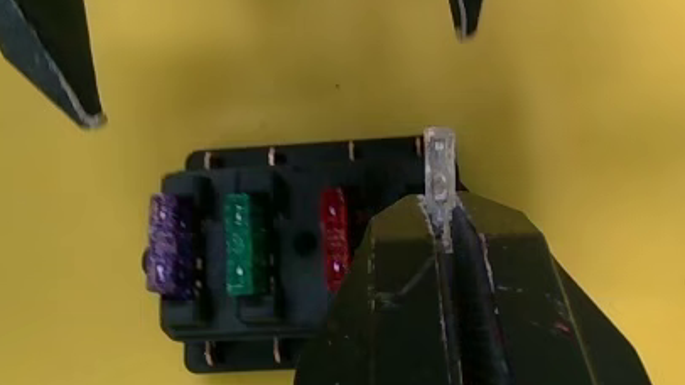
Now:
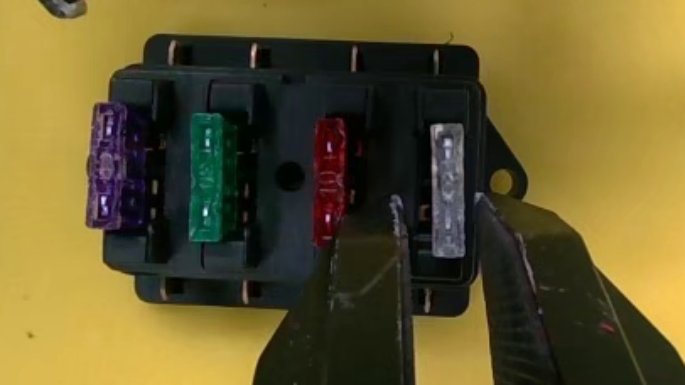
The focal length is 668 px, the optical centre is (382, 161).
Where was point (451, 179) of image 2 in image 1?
moved
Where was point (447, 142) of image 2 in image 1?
moved
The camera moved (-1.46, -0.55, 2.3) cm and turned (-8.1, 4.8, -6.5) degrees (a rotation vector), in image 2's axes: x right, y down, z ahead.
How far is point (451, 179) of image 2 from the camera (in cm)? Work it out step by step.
In image 1: it moved, so can't triangulate
Depth: about 11.1 cm
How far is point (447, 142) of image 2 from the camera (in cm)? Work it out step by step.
In image 1: it moved, so can't triangulate
Depth: about 11.1 cm
